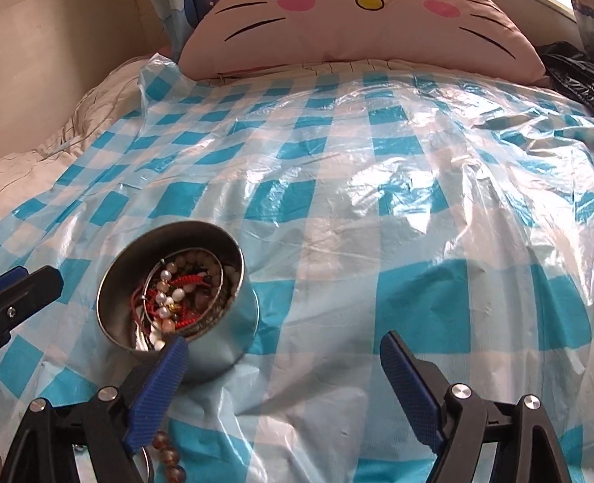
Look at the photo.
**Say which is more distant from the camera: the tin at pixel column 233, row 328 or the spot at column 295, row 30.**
The spot at column 295, row 30

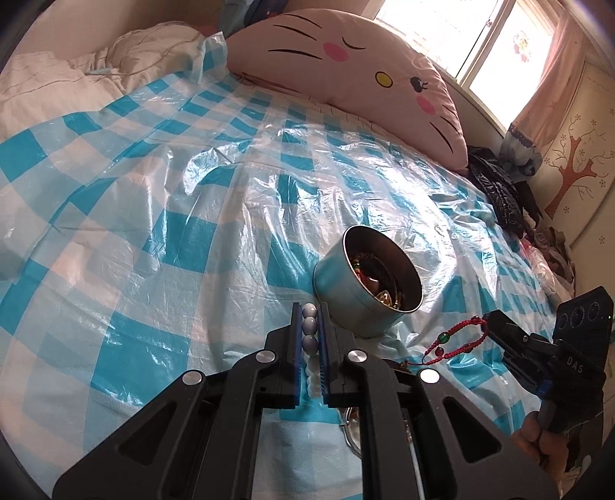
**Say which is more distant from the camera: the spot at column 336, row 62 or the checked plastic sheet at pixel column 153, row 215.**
The spot at column 336, row 62

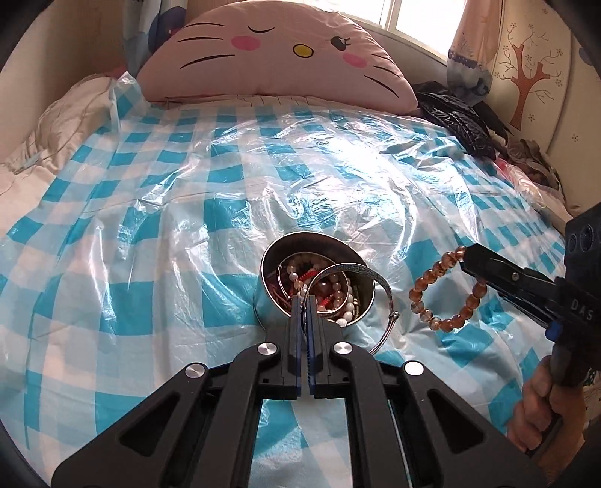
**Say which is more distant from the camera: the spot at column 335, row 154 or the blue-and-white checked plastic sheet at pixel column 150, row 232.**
The spot at column 335, row 154

